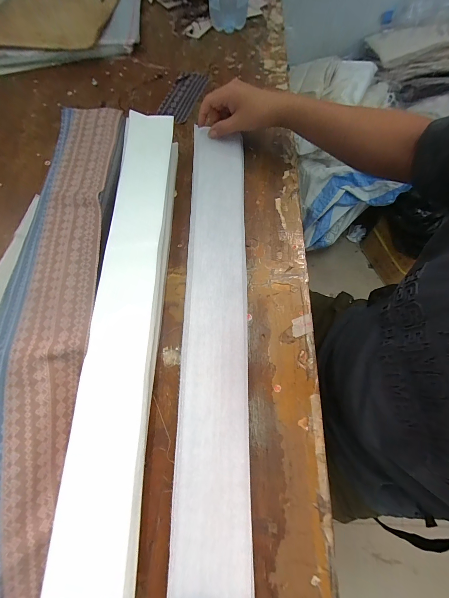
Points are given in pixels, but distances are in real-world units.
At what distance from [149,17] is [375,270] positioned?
1163mm

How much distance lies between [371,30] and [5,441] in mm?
1666

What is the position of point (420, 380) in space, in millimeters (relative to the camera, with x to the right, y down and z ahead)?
(198, 82, 255)

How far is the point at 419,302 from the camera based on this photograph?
0.25 metres

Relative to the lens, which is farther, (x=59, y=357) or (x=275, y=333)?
(x=275, y=333)

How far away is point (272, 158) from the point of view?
1.475ft

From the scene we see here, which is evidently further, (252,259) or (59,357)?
(252,259)

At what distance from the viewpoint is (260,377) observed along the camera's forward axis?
1.074ft

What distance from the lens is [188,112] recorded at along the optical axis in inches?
19.99

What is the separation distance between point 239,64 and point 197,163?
0.31m

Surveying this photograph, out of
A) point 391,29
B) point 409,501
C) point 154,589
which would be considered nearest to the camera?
point 154,589

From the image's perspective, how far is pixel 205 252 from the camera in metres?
0.37

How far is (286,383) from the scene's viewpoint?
32.3 cm

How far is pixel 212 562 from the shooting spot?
0.25 metres

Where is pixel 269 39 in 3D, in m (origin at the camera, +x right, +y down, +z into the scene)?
(0.102, -0.591, 0.575)

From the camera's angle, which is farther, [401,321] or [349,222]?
[349,222]

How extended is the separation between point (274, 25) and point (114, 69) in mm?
383

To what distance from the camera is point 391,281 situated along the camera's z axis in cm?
107.0

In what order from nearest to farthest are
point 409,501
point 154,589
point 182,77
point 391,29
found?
point 154,589 < point 409,501 < point 182,77 < point 391,29

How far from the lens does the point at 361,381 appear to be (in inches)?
13.06

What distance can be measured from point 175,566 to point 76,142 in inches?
22.18

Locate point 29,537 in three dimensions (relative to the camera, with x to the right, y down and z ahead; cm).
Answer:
(-18.8, 23.0, 24.3)

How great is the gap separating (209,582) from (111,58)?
89.8cm
